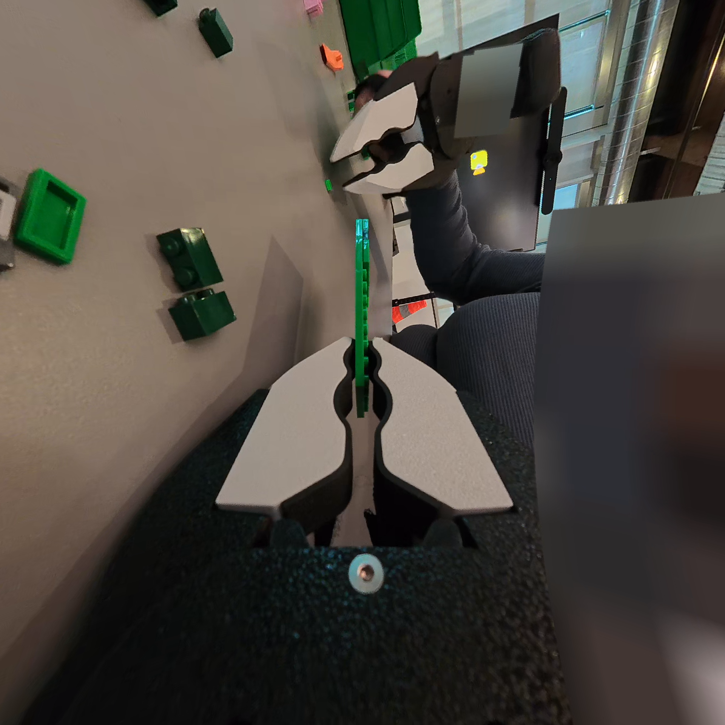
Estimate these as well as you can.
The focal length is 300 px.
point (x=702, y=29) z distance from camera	8.4 ft
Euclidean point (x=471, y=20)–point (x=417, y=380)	15.1 ft
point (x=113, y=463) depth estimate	0.2 ft
